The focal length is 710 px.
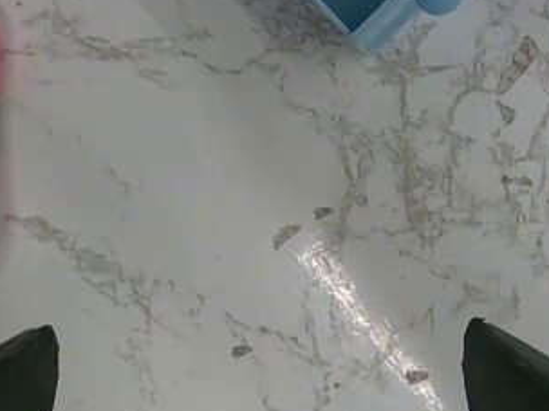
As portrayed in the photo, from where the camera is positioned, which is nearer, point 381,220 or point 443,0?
point 443,0

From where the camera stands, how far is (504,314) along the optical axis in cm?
32.4

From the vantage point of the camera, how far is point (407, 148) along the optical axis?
0.323 m

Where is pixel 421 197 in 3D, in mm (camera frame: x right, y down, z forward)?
(67, -3, 324)

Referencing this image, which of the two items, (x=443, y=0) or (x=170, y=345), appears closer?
(x=443, y=0)

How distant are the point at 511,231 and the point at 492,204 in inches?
0.60

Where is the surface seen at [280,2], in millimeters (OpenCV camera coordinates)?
(3, -91, 325)

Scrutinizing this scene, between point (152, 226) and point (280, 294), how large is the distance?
0.071 metres

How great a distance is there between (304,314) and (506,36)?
0.506 ft

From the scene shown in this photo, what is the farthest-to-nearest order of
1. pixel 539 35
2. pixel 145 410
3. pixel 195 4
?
pixel 145 410
pixel 195 4
pixel 539 35

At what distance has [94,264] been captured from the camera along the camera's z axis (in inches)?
13.86

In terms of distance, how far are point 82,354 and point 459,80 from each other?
22.7cm

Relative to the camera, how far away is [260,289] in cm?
34.0

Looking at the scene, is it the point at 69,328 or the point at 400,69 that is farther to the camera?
the point at 69,328

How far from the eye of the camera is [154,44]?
13.22 inches

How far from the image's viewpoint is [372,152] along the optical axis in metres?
0.326

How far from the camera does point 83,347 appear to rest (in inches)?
14.09

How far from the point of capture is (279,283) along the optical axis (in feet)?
1.111

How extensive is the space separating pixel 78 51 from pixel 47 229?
0.089m

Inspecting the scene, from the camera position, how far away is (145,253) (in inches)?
13.68

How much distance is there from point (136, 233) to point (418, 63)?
0.154 metres

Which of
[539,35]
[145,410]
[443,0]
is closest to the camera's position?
[443,0]

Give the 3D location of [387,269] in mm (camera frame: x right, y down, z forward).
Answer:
(52, 30, 330)
